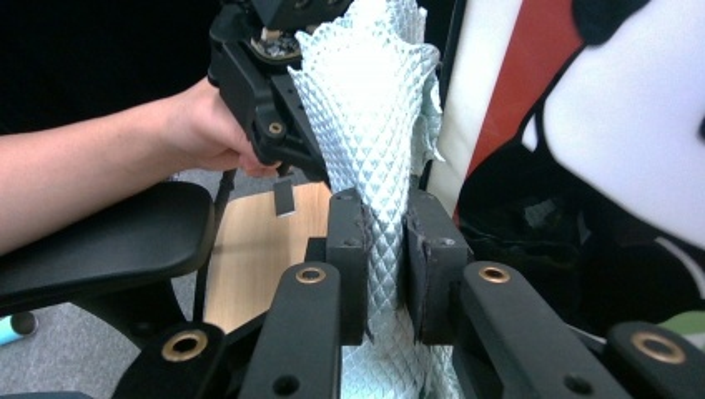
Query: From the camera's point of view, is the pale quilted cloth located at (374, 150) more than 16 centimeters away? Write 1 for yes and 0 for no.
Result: 0
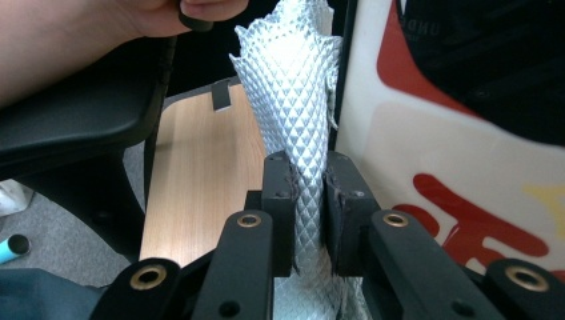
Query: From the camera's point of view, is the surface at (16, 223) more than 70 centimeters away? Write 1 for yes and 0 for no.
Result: 1
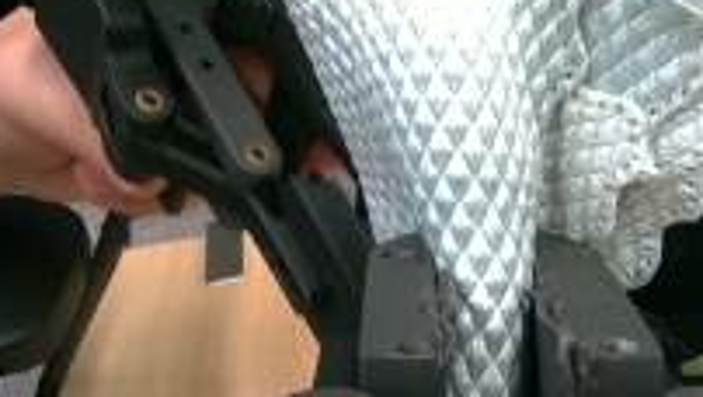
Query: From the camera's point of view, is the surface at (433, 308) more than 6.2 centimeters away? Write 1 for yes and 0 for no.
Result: 1
